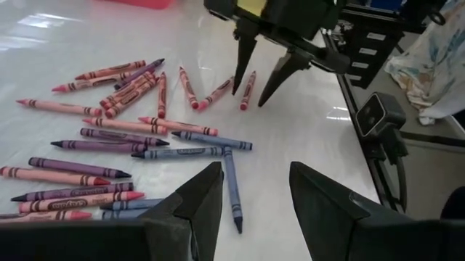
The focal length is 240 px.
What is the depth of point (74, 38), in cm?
38.1
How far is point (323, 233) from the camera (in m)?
0.074
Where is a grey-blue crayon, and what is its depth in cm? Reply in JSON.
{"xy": [211, 151], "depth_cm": 25.6}
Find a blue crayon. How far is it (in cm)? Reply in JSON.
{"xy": [221, 141], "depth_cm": 27.1}
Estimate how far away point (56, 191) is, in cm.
20.0
